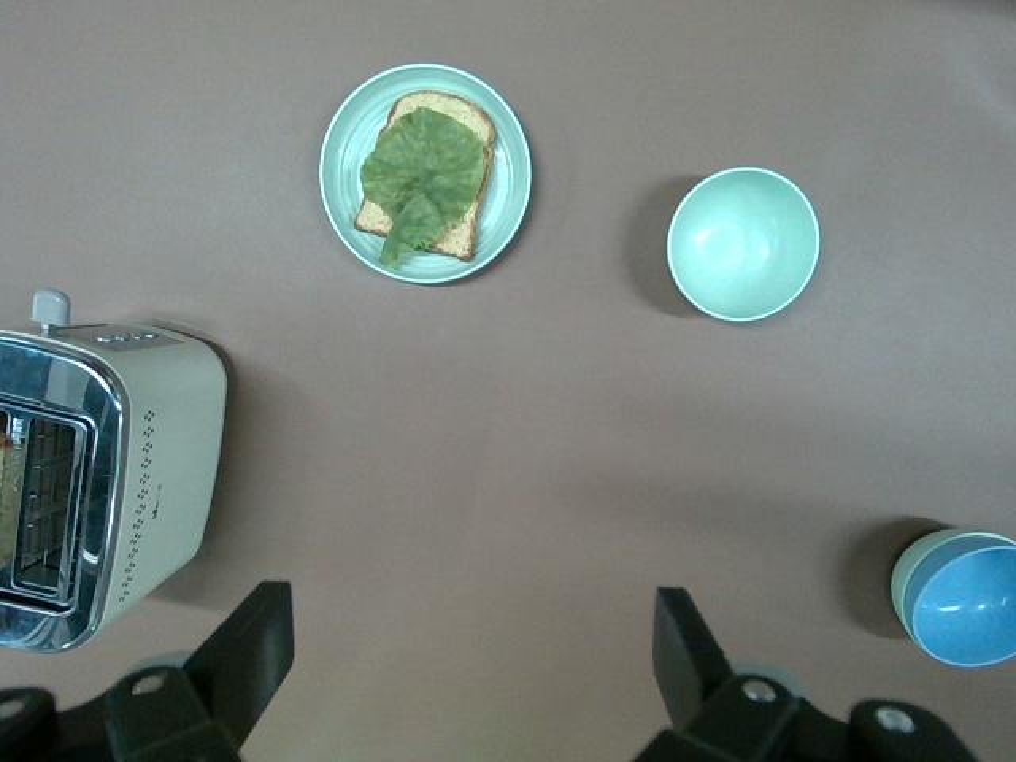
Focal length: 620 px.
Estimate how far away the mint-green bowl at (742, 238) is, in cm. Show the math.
Physical span ≈ 13.6 cm
Edges: (742, 167), (742, 319)
Span in the image = 319 - 167 = 152 px
Depth = focal length * physical span / span in the image = 620 * 13.6 / 152 = 55.5 cm
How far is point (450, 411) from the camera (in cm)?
63.0
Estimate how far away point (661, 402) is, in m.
0.621
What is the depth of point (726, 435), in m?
0.624
